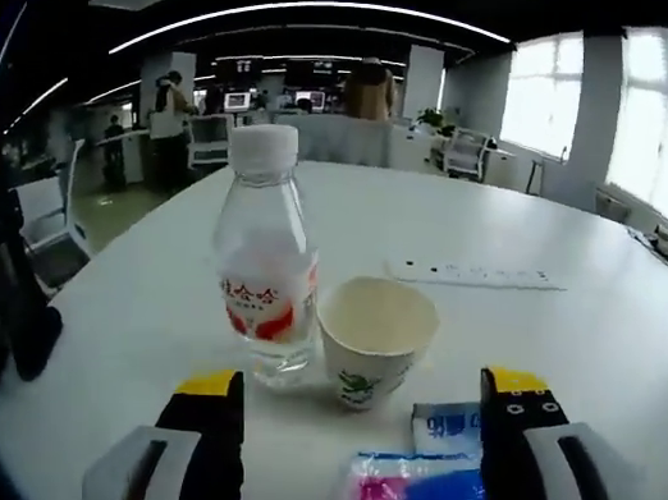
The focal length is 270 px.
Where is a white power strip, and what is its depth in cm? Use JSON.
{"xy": [410, 270], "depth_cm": 34.3}
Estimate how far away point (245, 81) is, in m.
2.63
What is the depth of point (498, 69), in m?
3.50
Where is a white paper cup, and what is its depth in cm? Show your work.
Location: (378, 321)
Edge pixels: (333, 380), (406, 285)
Span in pixels = √((406 - 333)² + (380 - 285)²) = 120 px
Physical span ≈ 7.7 cm
Distance from the camera = focal length · physical span / span in pixels = 270 · 7.7 / 120 = 17.3 cm
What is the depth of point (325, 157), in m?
0.91
